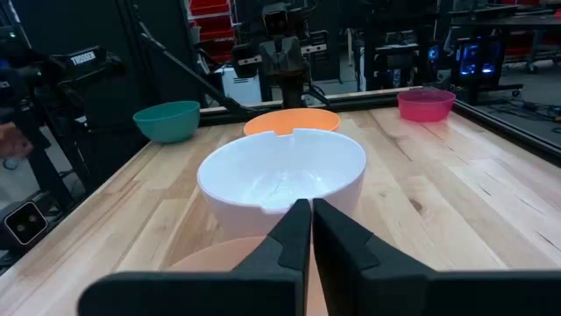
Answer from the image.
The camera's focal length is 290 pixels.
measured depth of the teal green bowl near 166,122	60.7 centimeters
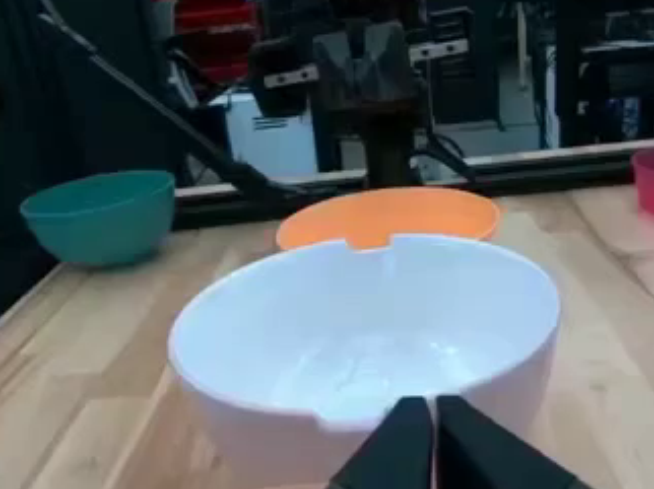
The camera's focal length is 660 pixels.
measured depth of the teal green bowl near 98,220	60.7 centimeters
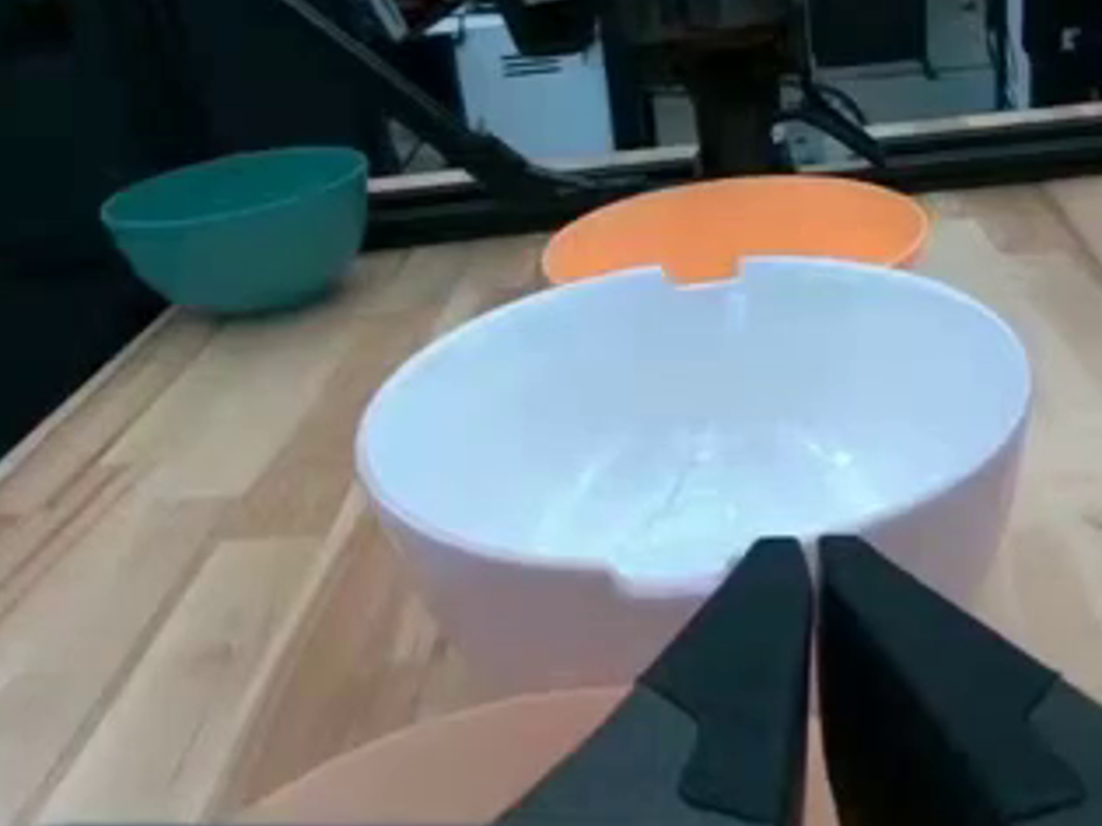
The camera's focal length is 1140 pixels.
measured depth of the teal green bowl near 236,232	60.7 centimeters
